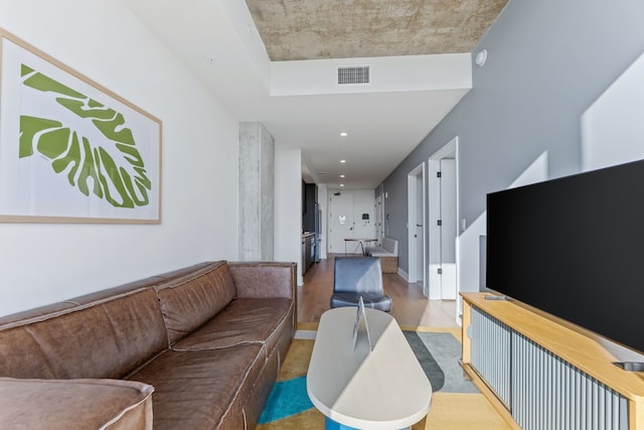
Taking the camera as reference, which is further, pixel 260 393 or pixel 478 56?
pixel 478 56

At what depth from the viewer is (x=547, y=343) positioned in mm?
1230

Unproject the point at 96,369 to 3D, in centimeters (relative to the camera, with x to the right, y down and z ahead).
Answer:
(-90, 62, 114)

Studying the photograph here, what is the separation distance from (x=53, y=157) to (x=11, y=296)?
62 cm

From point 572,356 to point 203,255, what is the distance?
2746mm

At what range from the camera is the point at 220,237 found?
322 cm

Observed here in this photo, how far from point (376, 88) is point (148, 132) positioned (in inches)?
83.0

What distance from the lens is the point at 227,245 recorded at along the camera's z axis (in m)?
3.41

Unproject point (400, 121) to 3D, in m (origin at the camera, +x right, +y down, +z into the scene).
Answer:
(1.03, -1.22, 3.70)

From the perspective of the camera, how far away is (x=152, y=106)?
2.06m

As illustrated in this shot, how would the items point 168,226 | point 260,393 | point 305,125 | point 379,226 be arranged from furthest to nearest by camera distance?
1. point 379,226
2. point 305,125
3. point 168,226
4. point 260,393

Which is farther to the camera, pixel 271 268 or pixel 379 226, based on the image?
pixel 379 226

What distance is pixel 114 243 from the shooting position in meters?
1.70

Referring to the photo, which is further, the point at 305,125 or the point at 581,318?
the point at 305,125

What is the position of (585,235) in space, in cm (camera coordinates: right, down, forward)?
(110, 8, 119)

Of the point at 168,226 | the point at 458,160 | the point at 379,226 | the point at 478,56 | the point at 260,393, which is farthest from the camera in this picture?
the point at 379,226

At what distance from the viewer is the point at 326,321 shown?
6.42 feet

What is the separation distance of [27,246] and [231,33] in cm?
175

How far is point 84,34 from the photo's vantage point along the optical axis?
1.52 meters

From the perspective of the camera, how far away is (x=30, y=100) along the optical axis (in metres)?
1.24

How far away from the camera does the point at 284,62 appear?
2988 millimetres

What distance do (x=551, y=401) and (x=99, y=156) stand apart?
8.32 ft

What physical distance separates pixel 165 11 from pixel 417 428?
2.90 meters
